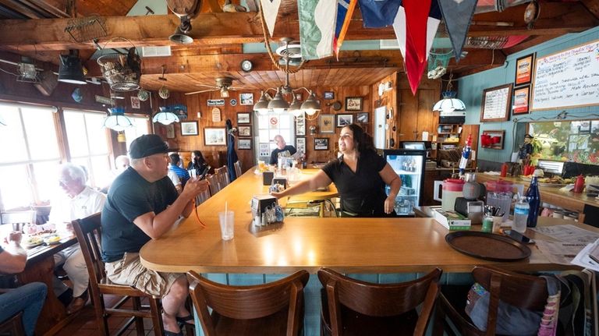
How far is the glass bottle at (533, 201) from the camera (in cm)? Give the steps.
Edge pixels: (532, 176), (534, 227)
Actual span: about 29.7 cm
Span in pixels = sqrt((534 - 532)^2 + (227 - 176)^2) = 51 px
Focal length: about 260 px
Depth = focal length * actual span / span in pixels = 260 * 29.7 / 51 = 151.4 cm
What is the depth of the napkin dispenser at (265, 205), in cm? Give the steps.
Edge pixels: (250, 203), (277, 203)
Actual span: about 16.2 cm
Span in pixels = 277 - 250 = 27 px
Depth = focal length * actual span / span in pixels = 260 * 16.2 / 27 = 156.0 cm
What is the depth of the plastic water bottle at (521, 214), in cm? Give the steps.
Edge pixels: (523, 196), (518, 232)
Actual span: about 19.7 cm
Span in pixels = sqrt((523 - 518)^2 + (232 - 196)^2) = 36 px
Depth = focal length * actual span / span in pixels = 260 * 19.7 / 36 = 142.3 cm
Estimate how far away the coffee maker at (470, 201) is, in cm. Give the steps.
Edge pixels: (475, 173), (466, 217)
Actual span: about 26.8 cm
Span in pixels = sqrt((475 - 466)^2 + (217 - 173)^2) = 45 px
Depth = focal length * actual span / span in pixels = 260 * 26.8 / 45 = 154.8 cm
